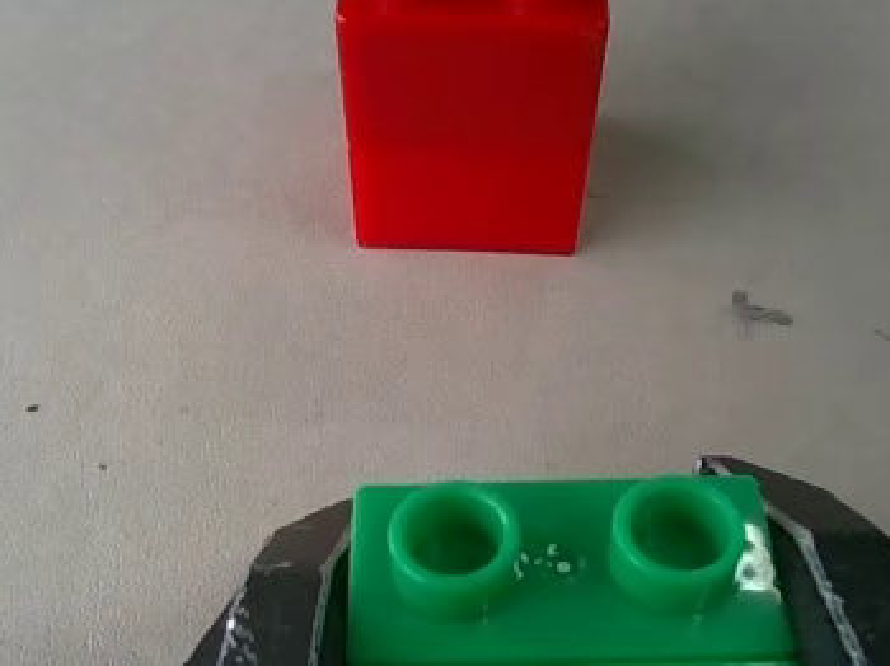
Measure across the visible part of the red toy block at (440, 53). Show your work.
Actual size ≈ 3.2 cm
Edges: (339, 53), (603, 53)
Apparent size = 603 - 339 = 264 px
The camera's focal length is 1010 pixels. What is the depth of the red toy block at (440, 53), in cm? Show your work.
Distance from the camera = focal length * actual size / apparent size = 1010 * 3.2 / 264 = 12.2 cm
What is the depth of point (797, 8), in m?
0.17
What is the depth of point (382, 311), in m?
0.14
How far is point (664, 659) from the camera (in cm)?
7.3
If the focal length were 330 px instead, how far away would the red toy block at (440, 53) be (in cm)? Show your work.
Distance from the camera = focal length * actual size / apparent size = 330 * 3.2 / 264 = 4.0 cm
